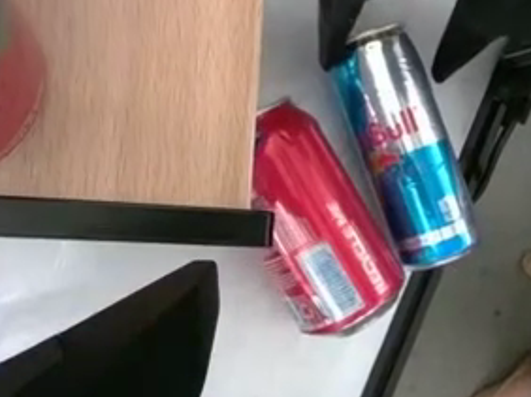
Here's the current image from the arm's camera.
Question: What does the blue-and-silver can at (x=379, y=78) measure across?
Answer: Maybe 4.7 cm.

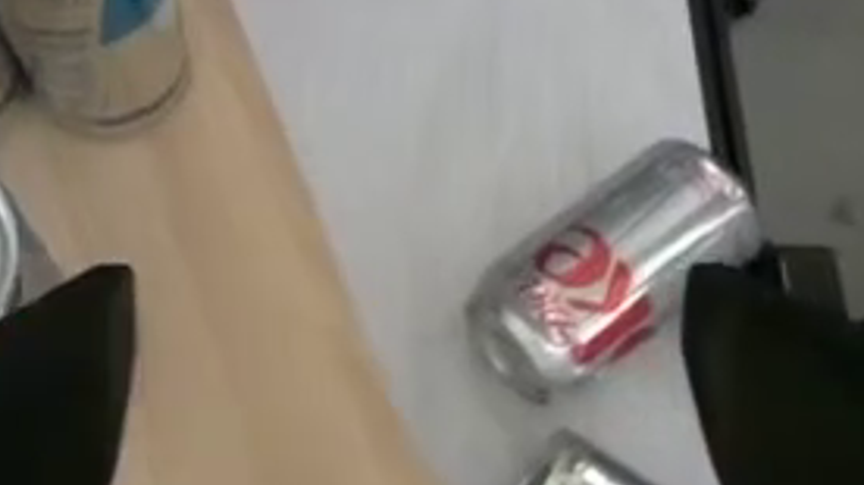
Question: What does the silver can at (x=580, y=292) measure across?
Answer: Maybe 5.9 cm.

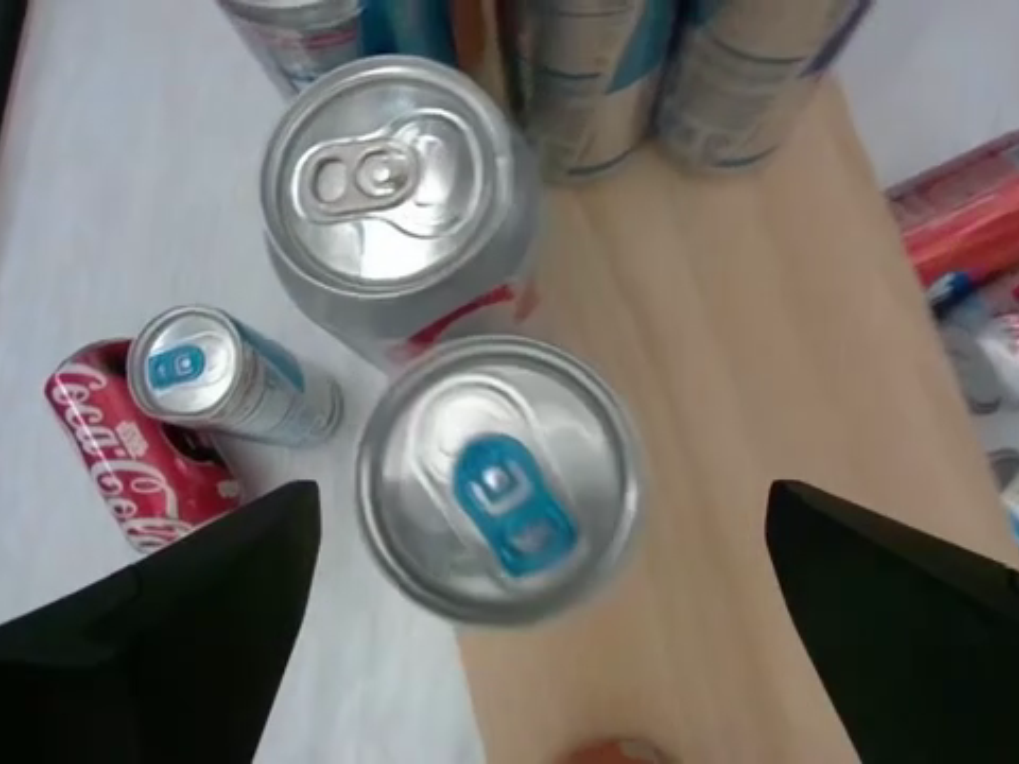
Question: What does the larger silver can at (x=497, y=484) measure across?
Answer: Maybe 5.1 cm.

